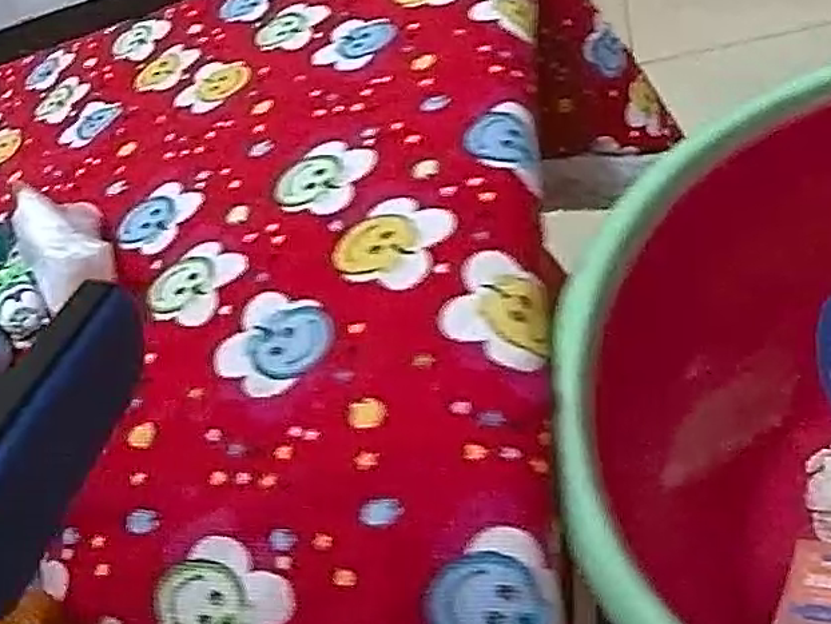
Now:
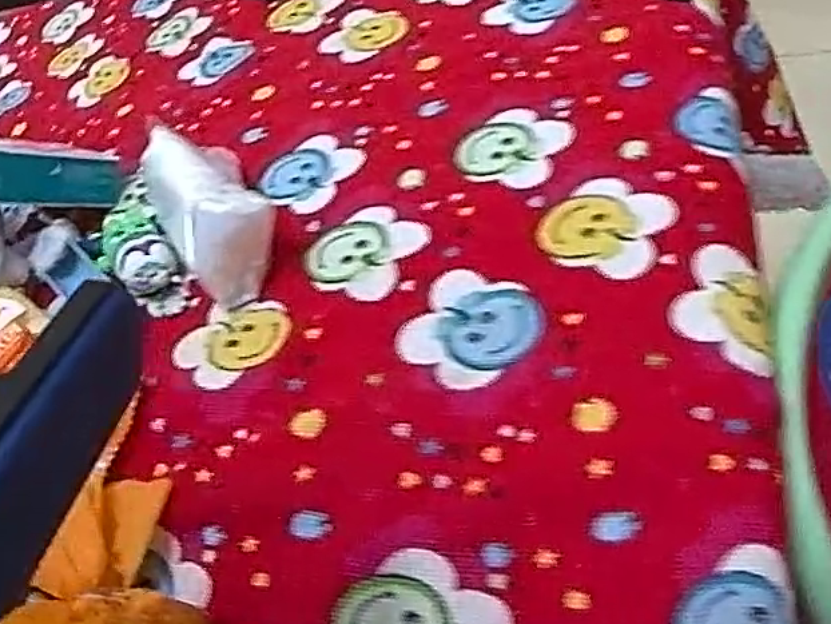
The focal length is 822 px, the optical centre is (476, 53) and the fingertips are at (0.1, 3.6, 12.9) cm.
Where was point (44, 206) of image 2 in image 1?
out of view
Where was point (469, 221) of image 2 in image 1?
[280, 248]
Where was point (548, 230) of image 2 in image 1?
[343, 250]
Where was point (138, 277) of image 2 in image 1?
[13, 322]
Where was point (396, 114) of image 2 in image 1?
[231, 157]
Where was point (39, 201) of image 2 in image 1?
out of view
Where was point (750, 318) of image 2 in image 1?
[515, 317]
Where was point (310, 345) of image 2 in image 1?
[147, 368]
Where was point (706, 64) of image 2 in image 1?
[504, 81]
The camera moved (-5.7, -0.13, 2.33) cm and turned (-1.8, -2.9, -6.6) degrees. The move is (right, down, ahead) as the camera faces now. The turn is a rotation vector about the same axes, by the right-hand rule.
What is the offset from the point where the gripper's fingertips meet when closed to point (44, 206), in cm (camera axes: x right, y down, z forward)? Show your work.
Match in image 1: out of view, so can't triangulate
Estimated depth ≈ 29.0 cm
Right of the camera ≈ -17.2 cm
Down from the camera ≈ 6.1 cm
Offset = (right, down, depth) − fingertips = (-17.2, 6.1, 29.0) − (0.1, 3.6, 12.9) = (-17.3, 2.5, 16.1) cm
Would closing now pinch that exact spot? no
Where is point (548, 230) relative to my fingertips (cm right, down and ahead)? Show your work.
Match in image 1: (343, 250)
Lens distortion: small
Corrected for the turn = (343, 250) rotated by (1.8, 2.9, 6.6) degrees = (366, 208)
Parallax in x = 366 − 548 = -182 px
Pixels from centre = 366 − 476 = -110 px
Depth = (focal length × move right − pixels from centre × move ahead) ÷ parallax = (822 × (-5.7) − (-110) × 2.33) ÷ (-182) = (-4685.4 − (-256.3)) ÷ (-182) = -4429.1 ÷ (-182) = 24.3 cm
Right of the camera = (x − centre x) × depth ÷ focal length = (548 − 476) × 24.3 ÷ 822 = 2.1 cm
Down from the camera = (y − centre y) × depth ÷ focal length = (230 − 53) × 24.3 ÷ 822 = 5.2 cm
Offset = (right, down, depth) − fingertips = (2.1, 5.2, 24.3) − (0.1, 3.6, 12.9) = (2.0, 1.6, 11.4) cm
Would closing now pinch that exact spot? no
